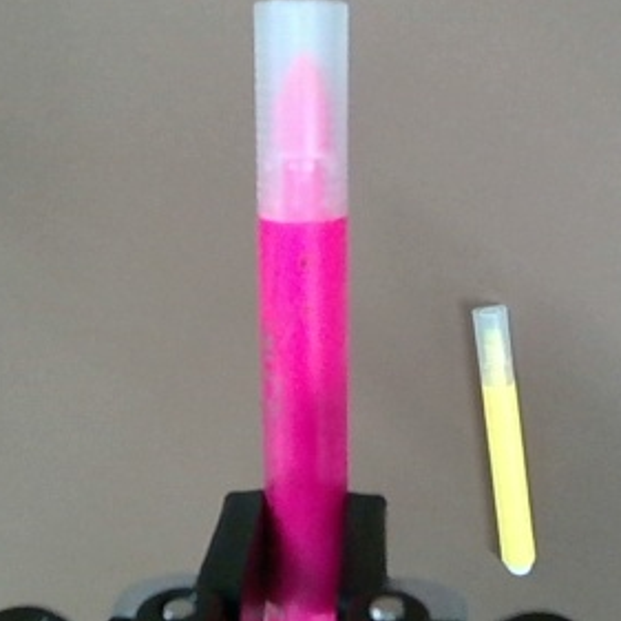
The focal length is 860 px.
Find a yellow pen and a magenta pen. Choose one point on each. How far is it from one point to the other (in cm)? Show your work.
Yellow pen: at (502, 445), depth ≈ 39.2 cm
Magenta pen: at (303, 367), depth ≈ 14.2 cm
Difference in the image plane ≈ 10.4 cm
Depth difference = 39.2 − 14.2 = 25.0 cm
Distance = √(difference in the image plane² + depth difference²) = √(10.4² + 25.0²) = 27.1 cm
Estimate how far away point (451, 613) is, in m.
0.124
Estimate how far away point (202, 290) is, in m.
0.391
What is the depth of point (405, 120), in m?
0.372
